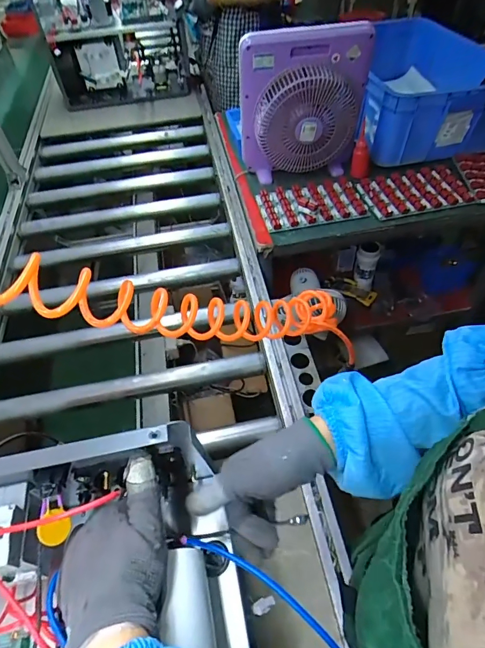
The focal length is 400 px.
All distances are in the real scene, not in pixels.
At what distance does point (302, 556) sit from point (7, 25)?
272.1 cm

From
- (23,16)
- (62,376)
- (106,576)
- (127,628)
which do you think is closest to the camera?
(127,628)

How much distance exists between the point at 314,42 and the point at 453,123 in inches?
16.75

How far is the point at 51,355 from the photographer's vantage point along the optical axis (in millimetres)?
902

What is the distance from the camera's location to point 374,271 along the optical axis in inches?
51.39

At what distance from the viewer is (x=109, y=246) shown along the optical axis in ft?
3.511

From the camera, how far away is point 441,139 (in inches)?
42.07

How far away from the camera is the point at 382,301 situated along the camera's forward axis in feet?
4.213

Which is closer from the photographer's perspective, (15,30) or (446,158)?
(446,158)

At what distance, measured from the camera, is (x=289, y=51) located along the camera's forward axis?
2.919 ft

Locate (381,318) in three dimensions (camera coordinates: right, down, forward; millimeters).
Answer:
(445, -16, 1295)

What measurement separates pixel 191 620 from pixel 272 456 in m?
0.135

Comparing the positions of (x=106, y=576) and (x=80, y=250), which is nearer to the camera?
(x=106, y=576)

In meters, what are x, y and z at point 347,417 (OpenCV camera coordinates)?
(0.093, 0.083, 0.357)

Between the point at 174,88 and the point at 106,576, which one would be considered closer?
the point at 106,576

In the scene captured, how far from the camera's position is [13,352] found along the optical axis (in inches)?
34.95

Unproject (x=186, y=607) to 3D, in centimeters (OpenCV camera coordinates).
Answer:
(-4.3, 21.6, 30.8)

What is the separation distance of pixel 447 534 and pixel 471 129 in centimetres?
112.6

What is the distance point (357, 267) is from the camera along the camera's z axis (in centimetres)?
128.2

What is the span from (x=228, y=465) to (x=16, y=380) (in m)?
0.743

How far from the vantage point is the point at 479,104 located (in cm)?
98.9

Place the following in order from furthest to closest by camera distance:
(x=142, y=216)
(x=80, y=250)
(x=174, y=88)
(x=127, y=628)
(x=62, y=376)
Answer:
(x=174, y=88) > (x=142, y=216) > (x=80, y=250) > (x=62, y=376) > (x=127, y=628)

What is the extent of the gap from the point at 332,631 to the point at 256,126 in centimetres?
101.4
